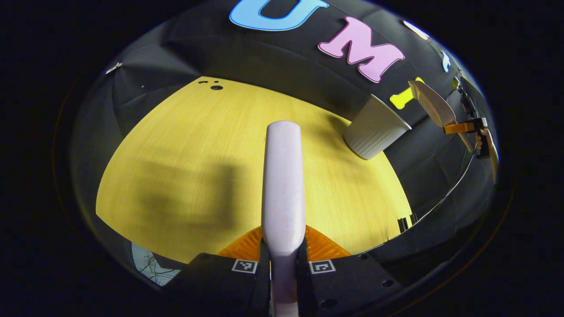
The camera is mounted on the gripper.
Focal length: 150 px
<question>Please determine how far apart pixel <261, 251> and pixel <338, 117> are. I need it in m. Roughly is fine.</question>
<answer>They're about 0.82 metres apart.</answer>
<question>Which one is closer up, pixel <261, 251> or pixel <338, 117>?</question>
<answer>Pixel <261, 251> is in front.</answer>
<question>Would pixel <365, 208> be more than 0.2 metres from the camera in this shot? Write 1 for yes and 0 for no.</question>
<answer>1</answer>
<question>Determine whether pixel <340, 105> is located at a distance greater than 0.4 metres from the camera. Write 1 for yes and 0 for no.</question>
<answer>1</answer>
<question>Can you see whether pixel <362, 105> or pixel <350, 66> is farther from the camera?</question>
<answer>Pixel <362, 105> lies farther out.</answer>
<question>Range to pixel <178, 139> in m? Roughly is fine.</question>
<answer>Estimated at 0.27 metres.</answer>
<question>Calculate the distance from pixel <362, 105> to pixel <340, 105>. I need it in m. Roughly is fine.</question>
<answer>Roughly 0.13 metres.</answer>
